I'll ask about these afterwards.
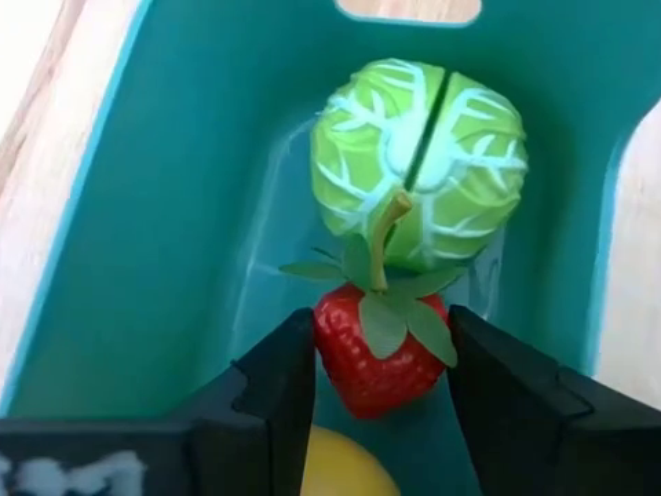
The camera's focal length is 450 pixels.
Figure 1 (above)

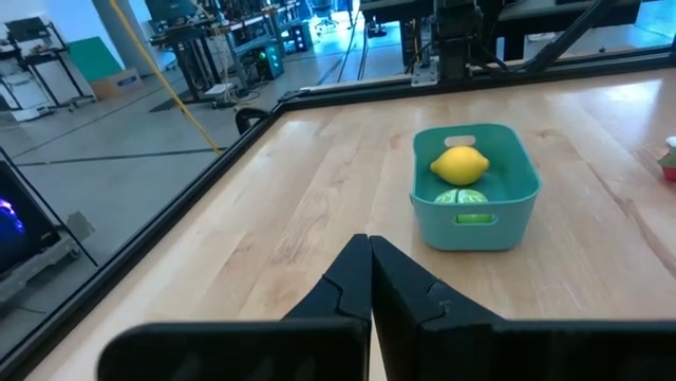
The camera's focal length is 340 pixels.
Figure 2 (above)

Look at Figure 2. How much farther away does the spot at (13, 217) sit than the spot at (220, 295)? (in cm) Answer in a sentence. The additional distance from the camera to the spot at (13, 217), beyond the spot at (220, 295), is 137.9 centimetres.
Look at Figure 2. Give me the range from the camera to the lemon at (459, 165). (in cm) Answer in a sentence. The depth of the lemon at (459, 165) is 36.1 centimetres.
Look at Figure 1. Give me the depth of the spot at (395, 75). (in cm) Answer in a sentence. From the lens, the spot at (395, 75) is about 10.2 centimetres away.
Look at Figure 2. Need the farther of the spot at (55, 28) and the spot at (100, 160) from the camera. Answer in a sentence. As for the spot at (55, 28) and the spot at (100, 160), the farther away is the spot at (55, 28).
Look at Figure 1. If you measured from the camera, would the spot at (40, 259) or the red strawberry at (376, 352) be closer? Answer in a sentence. In the comparison between the spot at (40, 259) and the red strawberry at (376, 352), the closer to the camera is the red strawberry at (376, 352).
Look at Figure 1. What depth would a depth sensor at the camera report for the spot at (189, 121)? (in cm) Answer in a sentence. The distance from the camera to the spot at (189, 121) is 10.8 centimetres.
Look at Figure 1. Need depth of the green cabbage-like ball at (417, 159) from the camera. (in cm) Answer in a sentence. The depth of the green cabbage-like ball at (417, 159) is 9.4 centimetres.
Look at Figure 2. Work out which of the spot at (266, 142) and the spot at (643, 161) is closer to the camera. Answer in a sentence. In the depth comparison of the spot at (266, 142) and the spot at (643, 161), the closer one is the spot at (643, 161).
